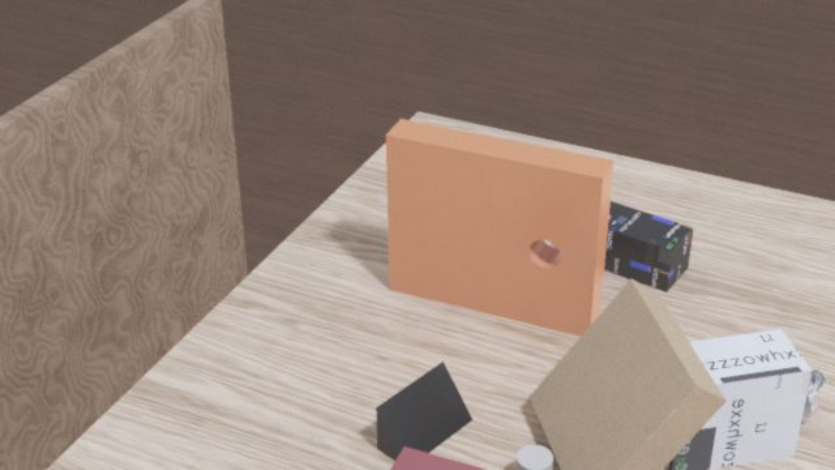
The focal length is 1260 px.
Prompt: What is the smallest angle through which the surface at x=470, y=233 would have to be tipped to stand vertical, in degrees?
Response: 0°

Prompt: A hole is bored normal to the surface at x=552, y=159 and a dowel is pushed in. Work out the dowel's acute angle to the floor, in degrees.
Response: 90°

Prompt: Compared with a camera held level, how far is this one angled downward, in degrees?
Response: 33°

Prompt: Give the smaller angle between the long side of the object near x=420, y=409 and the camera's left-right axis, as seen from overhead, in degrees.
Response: 47°

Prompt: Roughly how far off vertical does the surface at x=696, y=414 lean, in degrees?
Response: 0°

